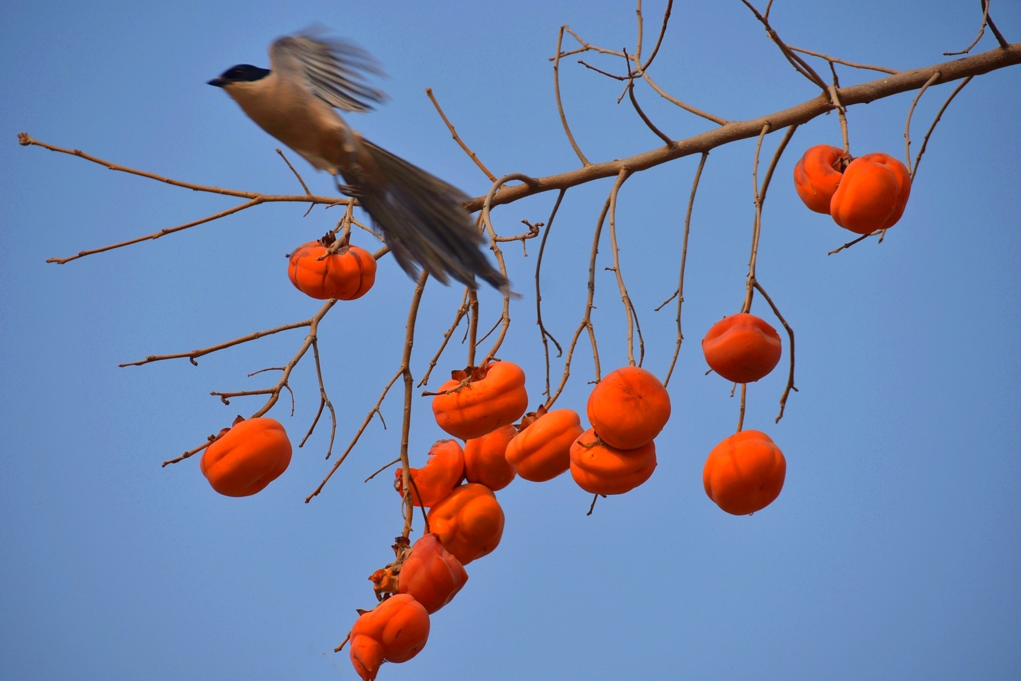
The actual distance between the hanging persimmon at pixel (x=481, y=399) and the spot at pixel (x=245, y=450) is close to 172 millimeters.
Ranking the spot at pixel (x=272, y=106) and the hanging persimmon at pixel (x=481, y=399) by depth, the farther comes out as the spot at pixel (x=272, y=106).
Seen from the camera, the bird at pixel (x=357, y=159) lies further off than the spot at pixel (x=483, y=368) by about 141 millimeters.
